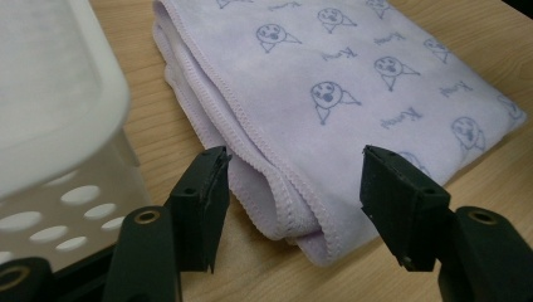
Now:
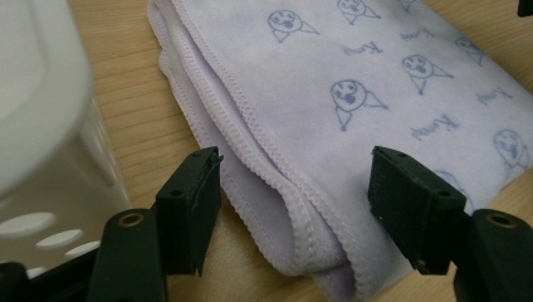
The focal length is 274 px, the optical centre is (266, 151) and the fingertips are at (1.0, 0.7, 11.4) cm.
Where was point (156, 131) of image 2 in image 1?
[165, 133]
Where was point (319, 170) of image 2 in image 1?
[301, 157]
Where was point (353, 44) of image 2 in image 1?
[331, 50]
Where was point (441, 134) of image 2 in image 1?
[407, 123]
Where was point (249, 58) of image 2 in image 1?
[240, 68]
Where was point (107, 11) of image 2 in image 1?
[118, 33]
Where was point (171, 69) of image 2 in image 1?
[175, 80]
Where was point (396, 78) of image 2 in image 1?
[369, 78]
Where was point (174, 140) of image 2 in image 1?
[180, 140]
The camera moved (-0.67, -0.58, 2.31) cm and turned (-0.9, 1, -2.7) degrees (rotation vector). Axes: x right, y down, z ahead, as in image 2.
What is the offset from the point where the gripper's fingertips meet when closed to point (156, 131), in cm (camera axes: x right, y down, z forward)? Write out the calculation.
Match in image 1: (165, 133)
Lens distortion: small
Corrected for the turn = (165, 133) rotated by (0.9, -1, 2.7) degrees = (160, 124)
Shift in y = 124 − 131 = -7 px, too small to triangulate
Depth by eye ≈ 13.1 cm
Right of the camera = (x − centre x) × depth ÷ focal length = (156 − 266) × 13.1 ÷ 274 = -5.3 cm
Down from the camera = (y − centre y) × depth ÷ focal length = (131 − 151) × 13.1 ÷ 274 = -1.0 cm
Offset = (right, down, depth) − fingertips = (-5.3, -1.0, 13.1) − (1.0, 0.7, 11.4) = (-6.3, -1.7, 1.7) cm
Between the fingers? no
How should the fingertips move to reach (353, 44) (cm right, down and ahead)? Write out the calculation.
Match in image 1: (331, 50)
Lens distortion: small
Corrected for the turn = (331, 50) rotated by (0.9, -1, 2.7) degrees = (331, 49)
Shift in x = 331 − 353 = -22 px
Pixels from centre = 331 − 266 = 65 px
Depth = (focal length × move right − pixels from centre × move ahead) ÷ shift = (274 × (-0.67) − 65 × 2.31) ÷ (-22) = (-183.58 − 150.15) ÷ (-22) = -333.73 ÷ (-22) = 15.2 cm
Right of the camera = (x − centre x) × depth ÷ focal length = (353 − 266) × 15.2 ÷ 274 = 4.8 cm
Down from the camera = (y − centre y) × depth ÷ focal length = (44 − 151) × 15.2 ÷ 274 = -5.9 cm
Offset = (right, down, depth) − fingertips = (4.8, -5.9, 15.2) − (1.0, 0.7, 11.4) = (3.8, -6.6, 3.8) cm
Between the fingers? no
